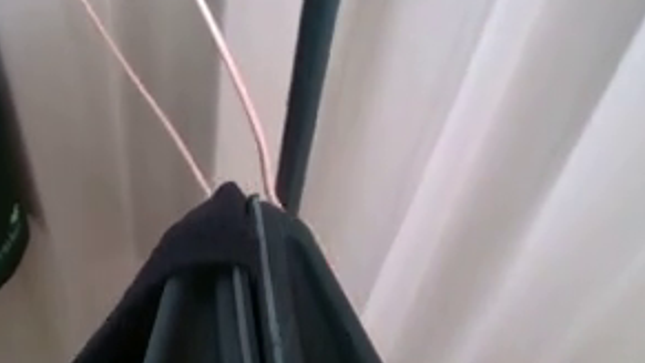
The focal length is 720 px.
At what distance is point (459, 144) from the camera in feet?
2.828

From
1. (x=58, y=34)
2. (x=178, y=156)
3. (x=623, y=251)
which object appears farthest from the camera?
(x=623, y=251)

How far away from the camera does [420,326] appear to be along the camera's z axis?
114.5 centimetres

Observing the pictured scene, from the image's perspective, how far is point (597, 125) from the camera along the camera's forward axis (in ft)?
2.770

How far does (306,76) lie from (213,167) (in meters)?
0.388

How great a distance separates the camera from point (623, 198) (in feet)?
3.143

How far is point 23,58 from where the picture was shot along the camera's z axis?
68.1 centimetres

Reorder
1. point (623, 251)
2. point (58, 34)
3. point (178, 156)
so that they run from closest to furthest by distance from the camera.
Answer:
point (58, 34)
point (178, 156)
point (623, 251)

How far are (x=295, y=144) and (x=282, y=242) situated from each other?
363mm

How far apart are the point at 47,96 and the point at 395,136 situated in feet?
1.267

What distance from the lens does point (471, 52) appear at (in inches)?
30.10

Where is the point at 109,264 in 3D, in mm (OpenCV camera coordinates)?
(-303, 117, 986)

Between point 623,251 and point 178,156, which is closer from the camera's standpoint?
point 178,156

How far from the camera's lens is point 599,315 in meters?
1.182

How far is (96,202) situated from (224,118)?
0.246 meters

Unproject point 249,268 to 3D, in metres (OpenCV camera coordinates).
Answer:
(-0.012, 0.014, 0.111)

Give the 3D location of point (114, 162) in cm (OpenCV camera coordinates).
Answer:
(-26.2, -2.5, 88.2)

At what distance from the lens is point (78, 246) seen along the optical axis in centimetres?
90.5

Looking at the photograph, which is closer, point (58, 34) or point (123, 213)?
point (58, 34)

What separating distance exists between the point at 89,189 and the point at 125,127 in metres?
0.092

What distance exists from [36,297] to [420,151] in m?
0.572

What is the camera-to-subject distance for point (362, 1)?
2.415ft
